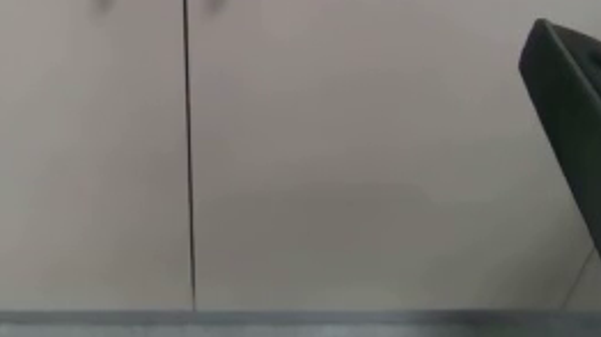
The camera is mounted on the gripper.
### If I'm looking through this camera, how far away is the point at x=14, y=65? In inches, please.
20.3 in.

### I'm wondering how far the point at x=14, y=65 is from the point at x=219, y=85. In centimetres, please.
15.1 cm.

